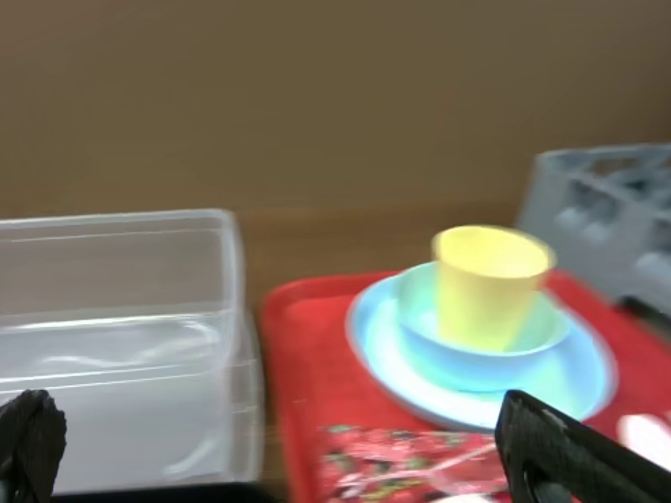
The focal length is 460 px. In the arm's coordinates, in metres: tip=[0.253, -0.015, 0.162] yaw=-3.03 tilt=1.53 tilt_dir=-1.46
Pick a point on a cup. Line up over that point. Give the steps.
Cup: pixel (495, 260)
Where the gripper would land: below the image
Error right in the image ≈ 0.159 m
Error up in the image ≈ 0.225 m
Image right, in the arm's axes = (cos(yaw), sin(yaw)) = (cos(-3.03), sin(-3.03)) = (-0.994, -0.111)
Image up, in the arm's axes = (-sin(yaw), cos(yaw)) = (0.111, -0.994)
Move = error right × image right + error up × image up = 0.159 × (-0.994, -0.111) + 0.225 × (0.111, -0.994) = (-0.133, -0.241) m
New position = tip + move = (0.253, -0.015) + (-0.133, -0.241) = (0.120, -0.256) m
Distance to move = √((-0.133)² + (-0.241)²) = 0.275 m
Already lined up (within 0.02 m)? 0.275 ≥ 0.02, so no
